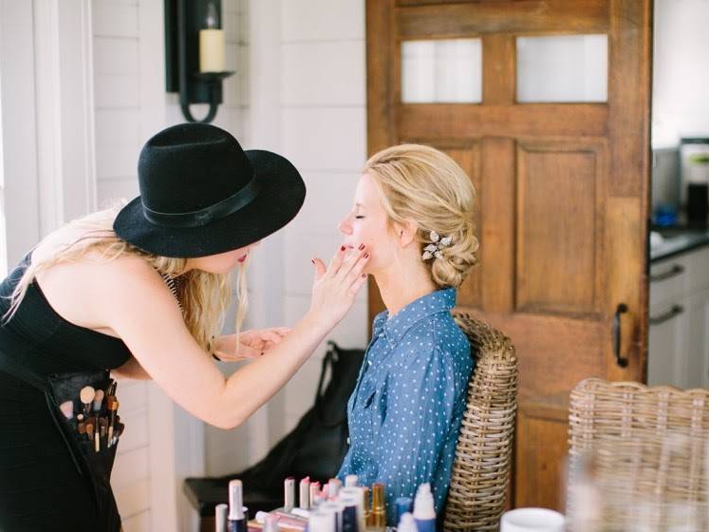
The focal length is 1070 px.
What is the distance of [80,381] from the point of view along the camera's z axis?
2.03 meters

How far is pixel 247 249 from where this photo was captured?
2.00 m

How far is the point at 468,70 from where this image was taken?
3199 mm

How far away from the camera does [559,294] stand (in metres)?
3.10

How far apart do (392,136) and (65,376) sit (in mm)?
1598

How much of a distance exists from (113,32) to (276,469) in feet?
4.40

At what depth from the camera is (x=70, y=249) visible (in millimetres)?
1910

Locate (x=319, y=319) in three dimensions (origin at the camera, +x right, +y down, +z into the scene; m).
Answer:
(-0.06, 0.09, 1.88)

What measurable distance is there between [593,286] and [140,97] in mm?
1391

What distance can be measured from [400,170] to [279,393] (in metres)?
1.72

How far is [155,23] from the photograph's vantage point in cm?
306

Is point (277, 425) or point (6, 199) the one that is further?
point (277, 425)

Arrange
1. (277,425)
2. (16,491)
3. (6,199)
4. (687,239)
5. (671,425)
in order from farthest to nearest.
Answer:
(687,239) → (277,425) → (6,199) → (16,491) → (671,425)

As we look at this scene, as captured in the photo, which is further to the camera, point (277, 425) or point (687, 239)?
point (687, 239)

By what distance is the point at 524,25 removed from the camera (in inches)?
120

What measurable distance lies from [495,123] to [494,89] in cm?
10

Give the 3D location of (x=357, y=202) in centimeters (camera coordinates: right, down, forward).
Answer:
(1, -12, 209)

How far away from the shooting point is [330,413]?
126 inches

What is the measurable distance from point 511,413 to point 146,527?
5.33 feet

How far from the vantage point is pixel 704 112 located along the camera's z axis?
505 centimetres

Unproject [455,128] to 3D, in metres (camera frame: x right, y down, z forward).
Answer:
(0.30, -0.41, 3.21)

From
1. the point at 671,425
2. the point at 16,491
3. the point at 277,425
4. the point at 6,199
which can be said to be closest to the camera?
the point at 671,425

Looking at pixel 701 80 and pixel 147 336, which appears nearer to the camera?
pixel 147 336
